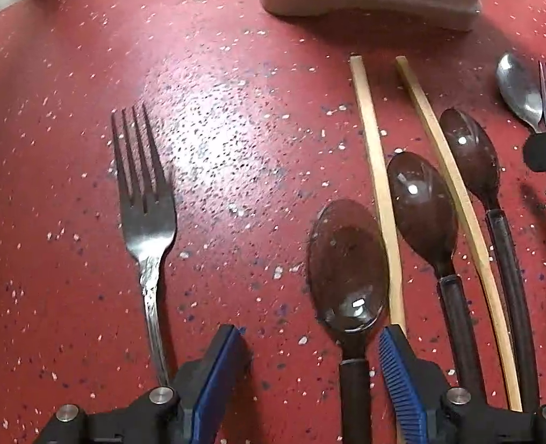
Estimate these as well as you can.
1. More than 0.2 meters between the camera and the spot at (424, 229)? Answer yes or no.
no
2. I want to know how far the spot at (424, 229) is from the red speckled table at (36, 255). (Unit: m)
0.220 meters
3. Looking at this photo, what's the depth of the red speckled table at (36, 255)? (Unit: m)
0.166 meters
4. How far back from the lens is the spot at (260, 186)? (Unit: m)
0.170 meters
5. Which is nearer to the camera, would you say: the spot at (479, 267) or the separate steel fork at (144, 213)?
the spot at (479, 267)
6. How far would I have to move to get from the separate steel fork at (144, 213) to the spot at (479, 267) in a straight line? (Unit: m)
0.176 meters
